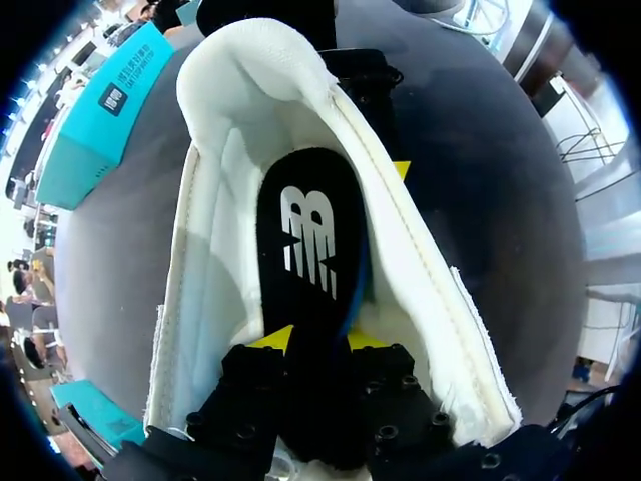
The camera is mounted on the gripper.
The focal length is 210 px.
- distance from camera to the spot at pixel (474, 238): 13 centimetres
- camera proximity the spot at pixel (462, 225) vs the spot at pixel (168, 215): the spot at pixel (462, 225)
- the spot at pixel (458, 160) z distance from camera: 14 centimetres
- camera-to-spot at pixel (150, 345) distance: 16 centimetres
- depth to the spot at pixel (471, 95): 15 centimetres
